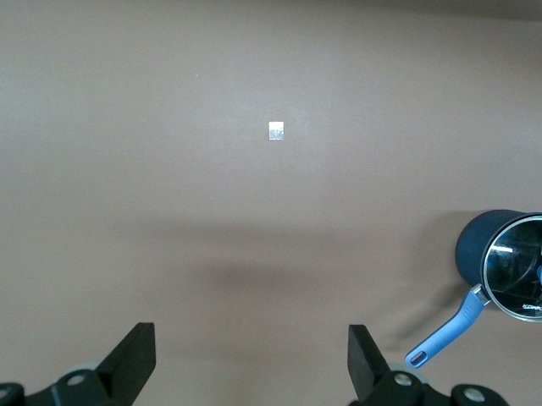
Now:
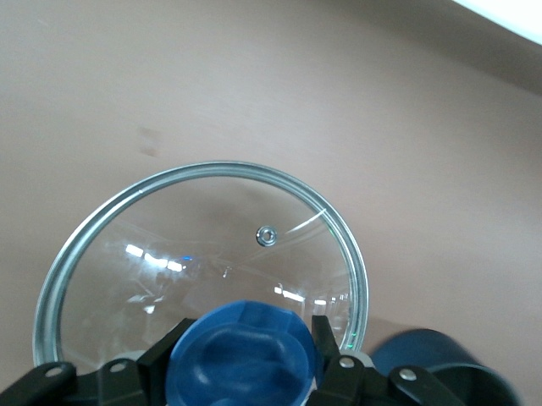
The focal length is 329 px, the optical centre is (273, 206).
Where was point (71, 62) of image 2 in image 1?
[217, 93]
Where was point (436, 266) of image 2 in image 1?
[490, 161]
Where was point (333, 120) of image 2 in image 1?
[391, 81]
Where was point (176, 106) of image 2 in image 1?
[288, 102]
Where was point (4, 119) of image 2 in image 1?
[185, 141]
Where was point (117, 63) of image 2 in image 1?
[245, 85]
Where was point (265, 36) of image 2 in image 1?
[334, 40]
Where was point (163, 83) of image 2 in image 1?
[276, 89]
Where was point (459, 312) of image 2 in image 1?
[516, 190]
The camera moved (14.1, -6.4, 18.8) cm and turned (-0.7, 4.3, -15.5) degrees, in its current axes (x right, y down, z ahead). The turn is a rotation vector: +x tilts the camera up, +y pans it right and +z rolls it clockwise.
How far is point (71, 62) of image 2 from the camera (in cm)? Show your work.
In image 1: (217, 93)
Lens distortion: small
With the camera's turn undone = (217, 93) rotated by (0.7, -4.3, 15.5) degrees = (225, 73)
Shift in x = 225 − 71 = 154 px
Pixels from centre = 225 − 273 = -48 px
Depth = (focal length × move right − pixels from centre × move ahead) / shift = (329 × 14.1 − (-48) × 18.8) / 154 = (4638.9 − (-902.4)) / 154 = 5541.3 / 154 = 36.0 cm
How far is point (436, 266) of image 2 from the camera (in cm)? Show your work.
In image 1: (490, 161)
Lens distortion: small
With the camera's turn undone = (490, 161) rotated by (0.7, -4.3, 15.5) degrees = (461, 213)
Shift in y = 213 − 266 = -53 px
Pixels from centre = 213 − 206 = 7 px
Depth = (focal length × move down − pixels from centre × move ahead) / shift = (329 × (-6.4) − 7 × 18.8) / (-53) = (-2105.6 − 131.6) / (-53) = -2237.2 / (-53) = 42.2 cm
